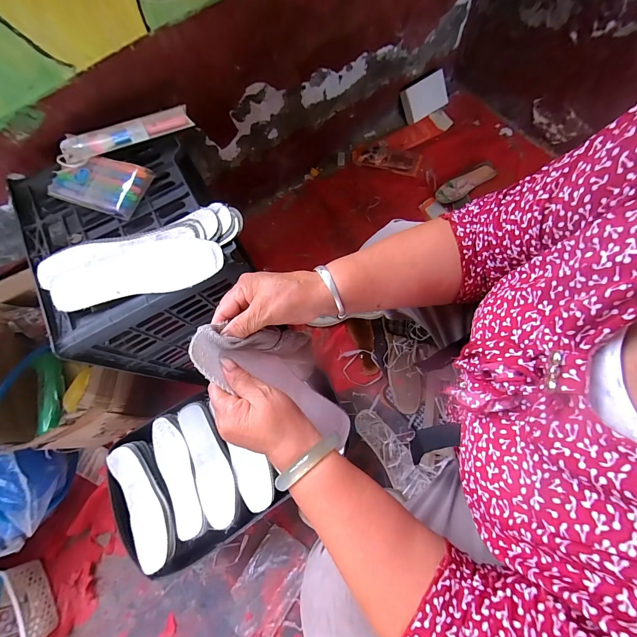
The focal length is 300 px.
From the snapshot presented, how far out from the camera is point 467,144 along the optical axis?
3.347 feet

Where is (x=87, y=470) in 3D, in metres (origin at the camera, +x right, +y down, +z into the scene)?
(-0.611, 0.401, 0.799)

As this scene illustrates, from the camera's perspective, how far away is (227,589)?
2.257 feet

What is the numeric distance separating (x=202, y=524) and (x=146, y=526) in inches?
4.75

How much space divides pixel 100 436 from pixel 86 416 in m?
0.172

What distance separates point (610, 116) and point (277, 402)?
3.770 feet

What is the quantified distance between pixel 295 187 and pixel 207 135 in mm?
357

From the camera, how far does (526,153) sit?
97.4 centimetres

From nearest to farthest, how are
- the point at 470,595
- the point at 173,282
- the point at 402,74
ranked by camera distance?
the point at 470,595
the point at 173,282
the point at 402,74

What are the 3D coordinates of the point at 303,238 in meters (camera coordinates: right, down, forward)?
(-0.047, -0.253, 0.953)

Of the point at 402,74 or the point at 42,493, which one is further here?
the point at 402,74

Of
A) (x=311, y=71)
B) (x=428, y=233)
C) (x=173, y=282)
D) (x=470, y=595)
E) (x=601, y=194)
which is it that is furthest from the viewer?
(x=311, y=71)

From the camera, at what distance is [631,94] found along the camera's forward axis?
2.481 ft

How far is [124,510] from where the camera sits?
2.004ft

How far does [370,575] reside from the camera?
244 millimetres

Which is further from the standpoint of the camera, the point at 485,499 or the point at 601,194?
the point at 485,499

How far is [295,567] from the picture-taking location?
2.293 feet

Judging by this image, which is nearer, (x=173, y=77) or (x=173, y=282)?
(x=173, y=282)

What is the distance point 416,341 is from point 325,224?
458 millimetres

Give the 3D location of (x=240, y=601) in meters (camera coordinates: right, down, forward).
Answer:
(-0.176, 0.635, 0.678)

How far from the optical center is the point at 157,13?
0.522 m

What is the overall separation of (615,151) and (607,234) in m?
0.054

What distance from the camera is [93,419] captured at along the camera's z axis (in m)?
0.622
